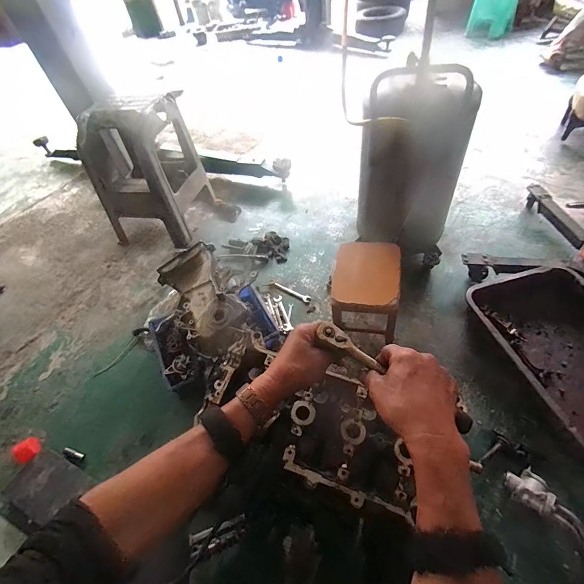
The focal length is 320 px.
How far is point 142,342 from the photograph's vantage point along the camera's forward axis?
1304mm

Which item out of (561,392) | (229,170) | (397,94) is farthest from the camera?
(229,170)

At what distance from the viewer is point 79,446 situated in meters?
1.080

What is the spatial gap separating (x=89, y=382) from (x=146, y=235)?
77.9 cm

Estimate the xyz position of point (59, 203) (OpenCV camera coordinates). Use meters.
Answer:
(-1.502, -0.574, 2.065)

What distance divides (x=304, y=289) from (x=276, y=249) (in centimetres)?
23.9

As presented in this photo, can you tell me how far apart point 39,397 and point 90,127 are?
1155 millimetres

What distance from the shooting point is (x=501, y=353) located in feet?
3.530

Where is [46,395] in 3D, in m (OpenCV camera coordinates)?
(-0.923, 0.387, 1.201)

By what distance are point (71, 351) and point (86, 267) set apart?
1.728 feet

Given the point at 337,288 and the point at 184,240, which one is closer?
the point at 337,288

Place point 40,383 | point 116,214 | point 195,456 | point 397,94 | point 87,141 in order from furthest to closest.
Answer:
point 116,214 → point 87,141 → point 40,383 → point 397,94 → point 195,456

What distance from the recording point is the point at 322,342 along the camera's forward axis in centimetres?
40.2

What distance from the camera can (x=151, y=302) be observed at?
1454mm

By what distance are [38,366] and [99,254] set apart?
65.6cm

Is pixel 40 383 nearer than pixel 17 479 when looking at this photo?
No

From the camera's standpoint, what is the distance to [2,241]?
1874mm

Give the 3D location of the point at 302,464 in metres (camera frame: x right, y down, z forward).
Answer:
(0.016, 0.272, 0.506)

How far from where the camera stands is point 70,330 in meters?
1.411

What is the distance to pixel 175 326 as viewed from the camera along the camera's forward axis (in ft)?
3.842

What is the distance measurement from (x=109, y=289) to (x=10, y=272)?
2.056 ft

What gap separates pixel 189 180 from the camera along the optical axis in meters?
1.612

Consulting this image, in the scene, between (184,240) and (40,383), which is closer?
(40,383)
